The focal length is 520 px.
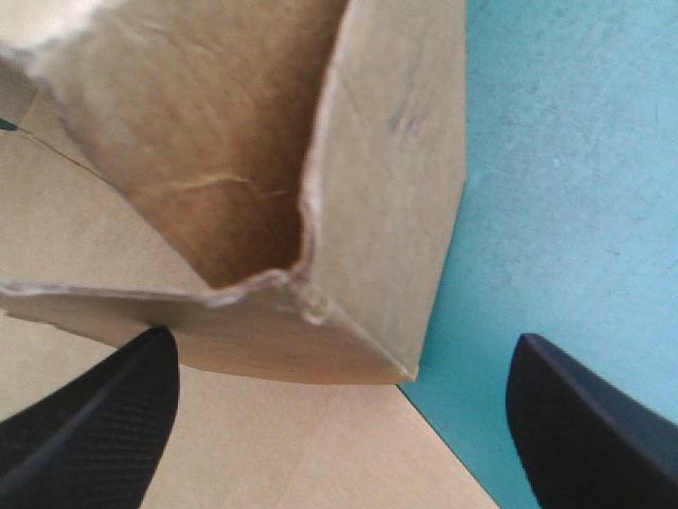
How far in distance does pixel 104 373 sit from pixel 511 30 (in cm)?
24.9

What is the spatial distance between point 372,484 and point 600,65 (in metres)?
0.224

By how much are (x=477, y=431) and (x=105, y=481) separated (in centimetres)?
18.5

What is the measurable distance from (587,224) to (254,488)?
0.202m

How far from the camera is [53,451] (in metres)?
0.072

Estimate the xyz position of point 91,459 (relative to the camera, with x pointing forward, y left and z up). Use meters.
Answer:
(0.084, 0.039, -0.036)

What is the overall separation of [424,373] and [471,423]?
29 millimetres

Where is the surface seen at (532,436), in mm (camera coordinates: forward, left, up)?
(109, -40, -43)

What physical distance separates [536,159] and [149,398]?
208 millimetres

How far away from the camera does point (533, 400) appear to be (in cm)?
10.8

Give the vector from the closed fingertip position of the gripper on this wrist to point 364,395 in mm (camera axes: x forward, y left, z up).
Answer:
(130, -12, -47)

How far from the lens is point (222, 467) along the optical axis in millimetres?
264

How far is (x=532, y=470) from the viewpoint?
10.9cm

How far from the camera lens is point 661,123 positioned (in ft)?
0.781

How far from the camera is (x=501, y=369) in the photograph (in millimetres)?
238

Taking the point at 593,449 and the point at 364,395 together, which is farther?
the point at 364,395

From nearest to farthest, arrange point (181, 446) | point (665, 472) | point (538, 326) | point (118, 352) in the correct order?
1. point (665, 472)
2. point (118, 352)
3. point (538, 326)
4. point (181, 446)

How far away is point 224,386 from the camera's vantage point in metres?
0.272

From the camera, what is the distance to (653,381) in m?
0.222

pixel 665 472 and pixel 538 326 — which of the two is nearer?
pixel 665 472

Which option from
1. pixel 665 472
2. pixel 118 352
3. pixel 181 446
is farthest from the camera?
pixel 181 446

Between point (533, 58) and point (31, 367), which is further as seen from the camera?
point (31, 367)

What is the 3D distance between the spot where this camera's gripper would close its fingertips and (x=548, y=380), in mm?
44

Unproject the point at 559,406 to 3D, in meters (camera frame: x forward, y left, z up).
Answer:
(0.098, -0.041, -0.033)

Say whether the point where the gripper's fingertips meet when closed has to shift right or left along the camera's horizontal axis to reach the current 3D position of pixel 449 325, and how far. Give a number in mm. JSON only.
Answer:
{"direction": "right", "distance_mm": 52}

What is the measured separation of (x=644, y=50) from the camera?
246mm

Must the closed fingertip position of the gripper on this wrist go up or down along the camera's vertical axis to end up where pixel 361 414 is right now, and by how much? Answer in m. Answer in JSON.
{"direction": "down", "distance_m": 0.056}
